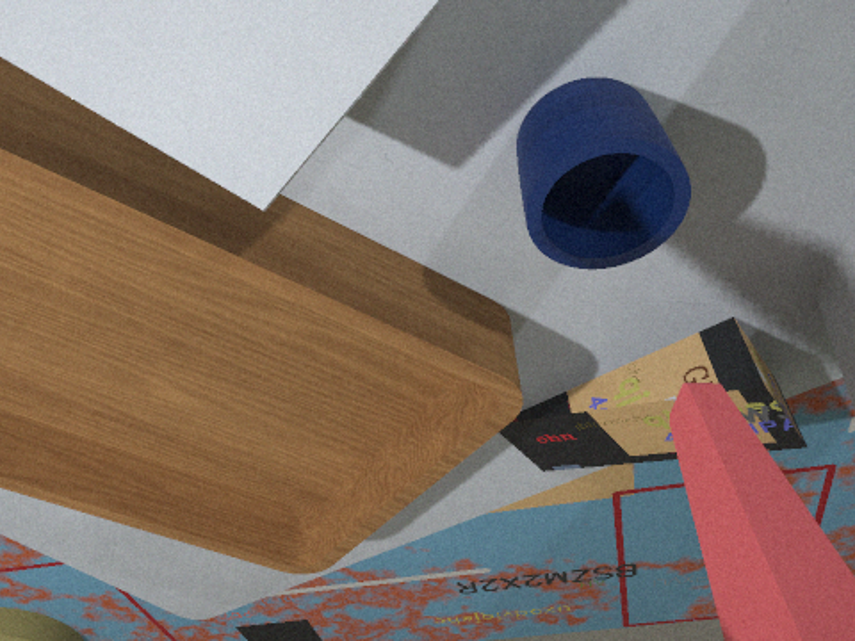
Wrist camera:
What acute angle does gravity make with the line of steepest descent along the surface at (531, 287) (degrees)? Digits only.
90
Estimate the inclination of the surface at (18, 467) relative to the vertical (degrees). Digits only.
0
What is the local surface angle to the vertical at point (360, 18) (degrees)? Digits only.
90
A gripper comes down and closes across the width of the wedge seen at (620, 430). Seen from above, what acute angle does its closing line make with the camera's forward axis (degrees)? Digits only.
36
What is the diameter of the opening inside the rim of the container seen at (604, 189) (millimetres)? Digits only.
37
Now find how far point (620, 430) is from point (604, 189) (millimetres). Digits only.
119
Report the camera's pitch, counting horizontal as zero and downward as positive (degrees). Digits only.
45
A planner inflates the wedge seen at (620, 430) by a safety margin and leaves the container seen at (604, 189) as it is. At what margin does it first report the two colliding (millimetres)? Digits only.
84
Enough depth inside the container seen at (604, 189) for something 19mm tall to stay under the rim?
yes
